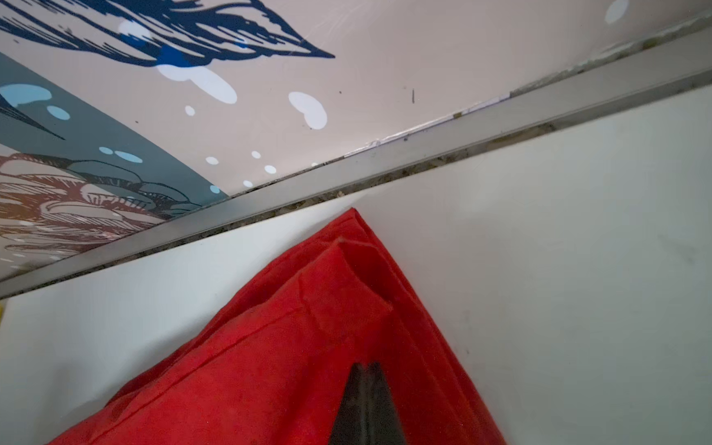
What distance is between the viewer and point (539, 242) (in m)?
0.115

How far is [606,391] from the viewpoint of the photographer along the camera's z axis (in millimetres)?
93

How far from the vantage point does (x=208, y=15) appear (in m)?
0.129

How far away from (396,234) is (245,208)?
140 mm

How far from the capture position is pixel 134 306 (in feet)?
0.747

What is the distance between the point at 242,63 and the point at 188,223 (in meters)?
0.165

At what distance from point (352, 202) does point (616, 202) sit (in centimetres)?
12.1

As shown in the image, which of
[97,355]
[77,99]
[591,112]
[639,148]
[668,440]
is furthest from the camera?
[97,355]

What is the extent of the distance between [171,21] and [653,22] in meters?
0.234

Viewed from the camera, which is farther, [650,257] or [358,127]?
[358,127]

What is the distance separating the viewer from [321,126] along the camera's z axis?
0.183 m

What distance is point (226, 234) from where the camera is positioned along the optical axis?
0.205 metres

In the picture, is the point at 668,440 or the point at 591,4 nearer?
the point at 668,440

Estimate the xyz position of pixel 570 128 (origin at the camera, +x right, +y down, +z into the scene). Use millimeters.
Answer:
(99, -41, 123)

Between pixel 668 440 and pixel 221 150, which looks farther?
pixel 221 150

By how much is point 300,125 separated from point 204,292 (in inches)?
4.98

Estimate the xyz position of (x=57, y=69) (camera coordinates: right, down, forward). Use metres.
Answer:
(-0.157, -0.075, 0.150)

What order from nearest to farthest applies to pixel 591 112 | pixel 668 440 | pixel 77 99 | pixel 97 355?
pixel 668 440 < pixel 591 112 < pixel 77 99 < pixel 97 355

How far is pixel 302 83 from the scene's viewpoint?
6.21 inches

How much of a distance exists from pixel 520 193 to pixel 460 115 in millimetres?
67

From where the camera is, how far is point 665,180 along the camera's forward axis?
0.102 meters

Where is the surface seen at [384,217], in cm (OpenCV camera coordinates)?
(1.6, -0.3, 15.2)

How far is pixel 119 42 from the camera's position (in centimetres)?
13.9
